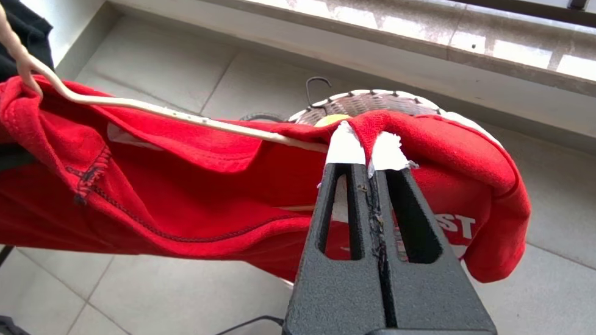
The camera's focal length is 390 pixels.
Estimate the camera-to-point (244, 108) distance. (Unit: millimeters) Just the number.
1187
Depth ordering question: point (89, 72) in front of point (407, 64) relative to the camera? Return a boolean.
false
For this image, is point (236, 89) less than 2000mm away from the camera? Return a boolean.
true
